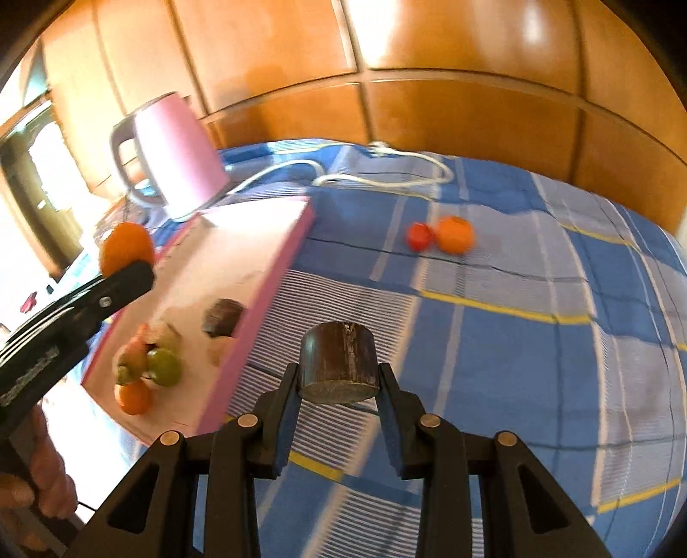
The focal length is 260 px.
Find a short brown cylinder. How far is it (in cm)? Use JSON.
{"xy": [337, 363], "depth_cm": 9.7}
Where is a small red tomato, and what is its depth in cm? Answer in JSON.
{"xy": [418, 235], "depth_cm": 23.5}
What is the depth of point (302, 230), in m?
0.275
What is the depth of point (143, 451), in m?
0.149
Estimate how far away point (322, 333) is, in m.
0.106
